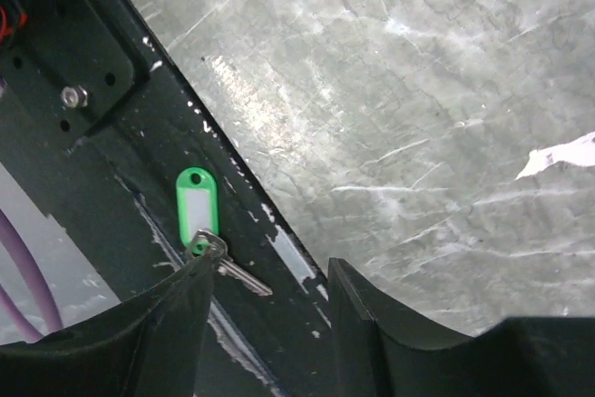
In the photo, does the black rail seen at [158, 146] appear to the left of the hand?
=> yes
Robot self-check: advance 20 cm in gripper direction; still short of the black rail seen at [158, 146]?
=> no
